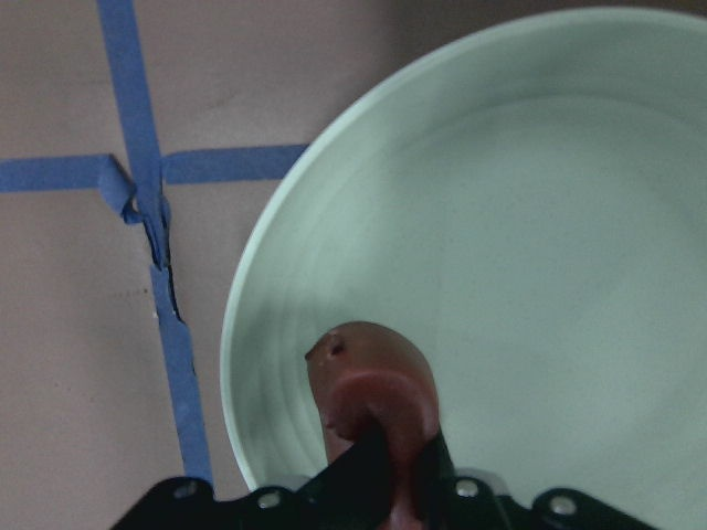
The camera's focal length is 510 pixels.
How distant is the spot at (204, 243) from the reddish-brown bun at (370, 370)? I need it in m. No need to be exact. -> 0.07 m.
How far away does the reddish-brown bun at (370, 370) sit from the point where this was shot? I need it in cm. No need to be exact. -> 14 cm.
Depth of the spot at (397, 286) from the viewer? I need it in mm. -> 162 mm.
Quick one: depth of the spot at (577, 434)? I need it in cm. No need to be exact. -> 18 cm.
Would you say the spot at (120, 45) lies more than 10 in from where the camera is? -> No.
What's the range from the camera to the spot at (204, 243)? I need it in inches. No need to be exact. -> 6 in.
